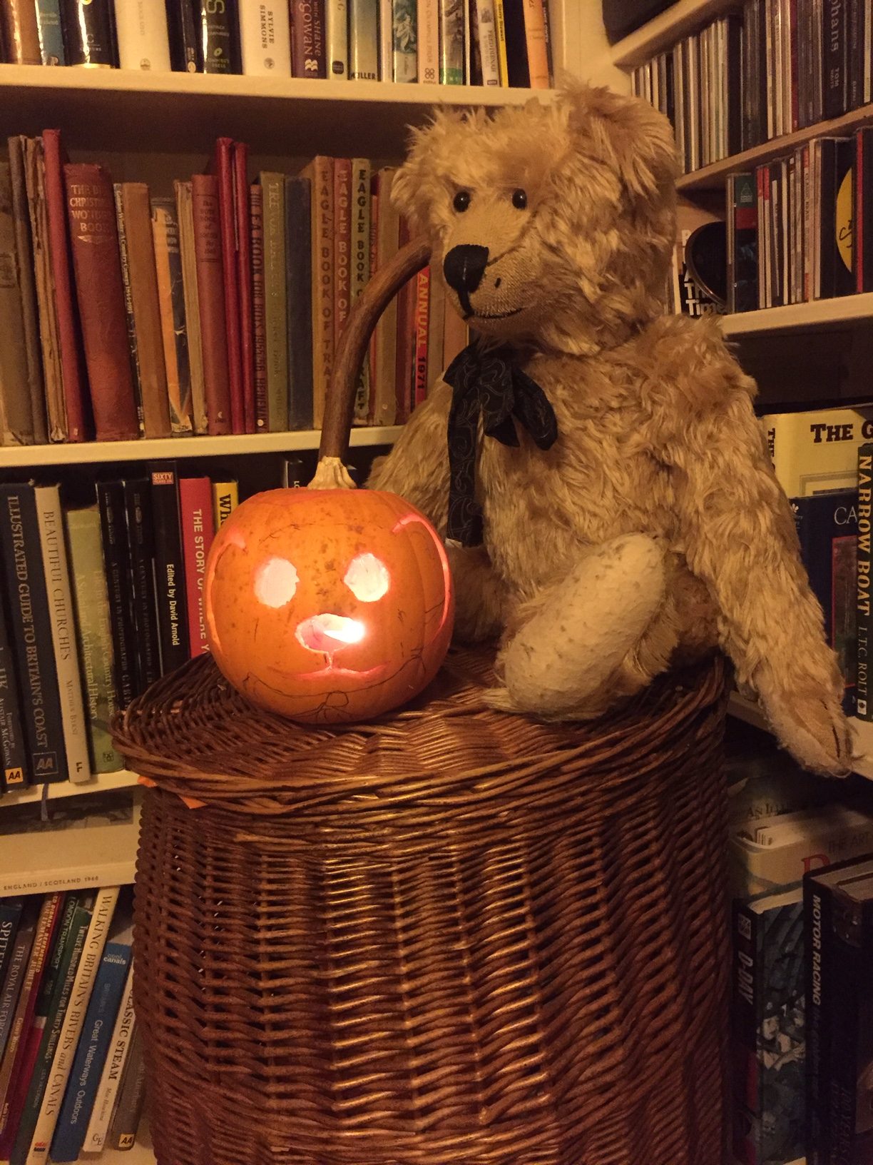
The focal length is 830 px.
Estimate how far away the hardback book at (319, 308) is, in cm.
92.1
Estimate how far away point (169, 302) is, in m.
0.89
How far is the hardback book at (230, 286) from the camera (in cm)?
89.1
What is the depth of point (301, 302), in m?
0.92
